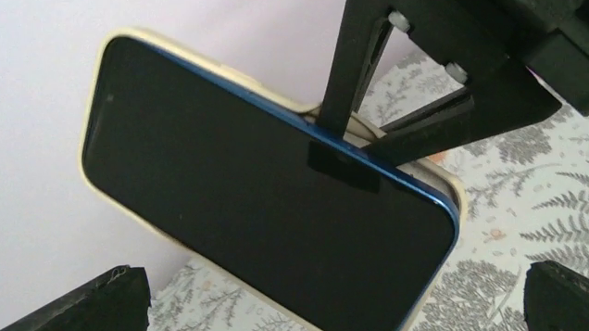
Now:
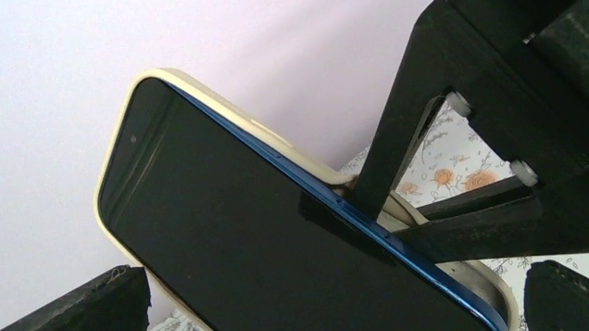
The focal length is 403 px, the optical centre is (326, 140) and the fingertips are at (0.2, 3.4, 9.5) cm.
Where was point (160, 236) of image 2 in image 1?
[148, 186]
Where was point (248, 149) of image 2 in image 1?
[222, 90]
